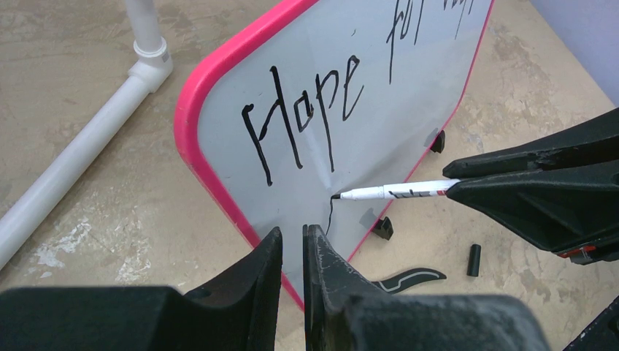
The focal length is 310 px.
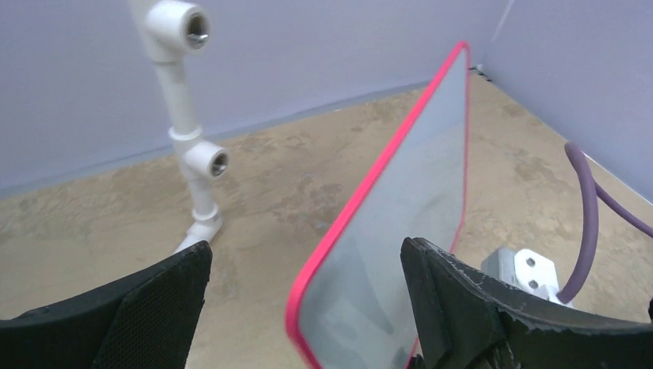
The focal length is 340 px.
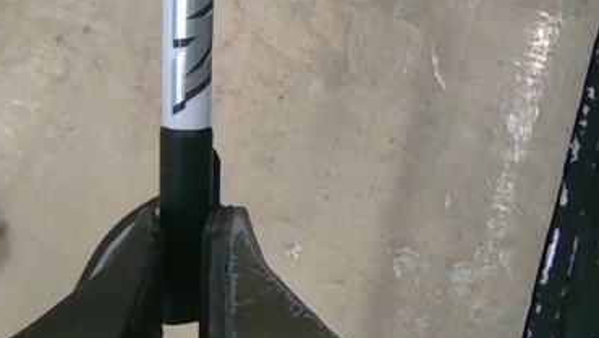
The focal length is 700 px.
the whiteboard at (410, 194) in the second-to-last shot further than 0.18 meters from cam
yes
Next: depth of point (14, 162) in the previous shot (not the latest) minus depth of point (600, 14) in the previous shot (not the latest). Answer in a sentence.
I'd say -0.118 meters.
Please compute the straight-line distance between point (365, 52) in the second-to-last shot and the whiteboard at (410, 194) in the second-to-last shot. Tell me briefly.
Around 0.503 meters.
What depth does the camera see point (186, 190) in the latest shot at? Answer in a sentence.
I'd say 0.137 meters.
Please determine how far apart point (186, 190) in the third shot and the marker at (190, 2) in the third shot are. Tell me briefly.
Just about 0.037 meters.
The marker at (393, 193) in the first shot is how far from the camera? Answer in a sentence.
It's 0.205 meters away.
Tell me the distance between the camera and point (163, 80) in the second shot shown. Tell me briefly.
Approximately 0.312 meters.
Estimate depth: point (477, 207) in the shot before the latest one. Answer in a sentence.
The camera is 0.569 meters from point (477, 207) in the shot before the latest one.
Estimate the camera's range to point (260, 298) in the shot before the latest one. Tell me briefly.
Approximately 0.441 meters.
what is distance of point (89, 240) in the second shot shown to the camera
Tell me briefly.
Depth: 0.477 meters.
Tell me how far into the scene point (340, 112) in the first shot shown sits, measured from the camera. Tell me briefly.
Approximately 0.168 meters.
